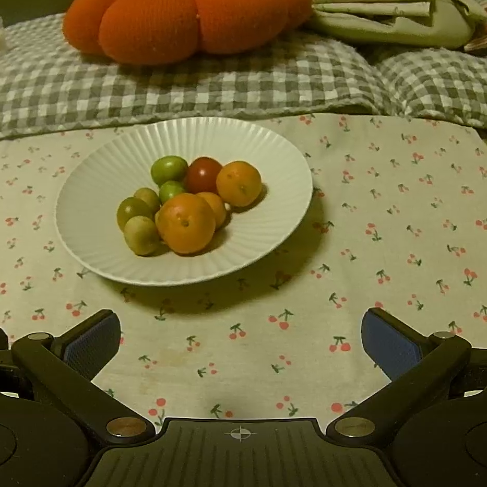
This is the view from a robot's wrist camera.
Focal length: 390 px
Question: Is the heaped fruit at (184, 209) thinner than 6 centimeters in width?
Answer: yes

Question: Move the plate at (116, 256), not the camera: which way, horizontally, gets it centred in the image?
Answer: right

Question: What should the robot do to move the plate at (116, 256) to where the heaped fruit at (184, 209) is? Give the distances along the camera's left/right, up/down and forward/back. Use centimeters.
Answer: 5.1 centimeters right, then 3.3 centimeters up, then 0.5 centimeters back

